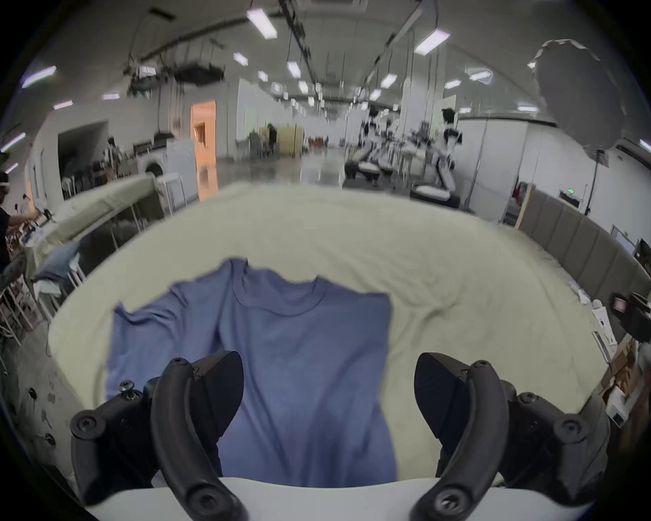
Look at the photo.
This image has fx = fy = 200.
Is the separation between the blue short-sleeved shirt seen at 300,357 and the camera under 500 millimeters?
Yes
Is it point 396,224 or point 428,187 that's closer to the camera? Reply in plain English.
Point 396,224, by the look of it.
which one closer to camera, point 268,432 or point 410,352? Reply in plain English.
Point 268,432 is closer to the camera.
What's the z-distance of point 480,345 from the camera? Reply in plain English.
Its depth is about 243 millimeters.
So how far away from us is point 196,195 in this picture? Reply in plain English.
Close to 2290 millimeters.
Depth to point 394,204, please. Reply in plain English.
The depth is 864 millimeters.
Find the real distance, not the image one, between point 196,195 and the blue short-sleeved shirt seen at 300,357. Reply in plain English.
2889 millimeters or so.
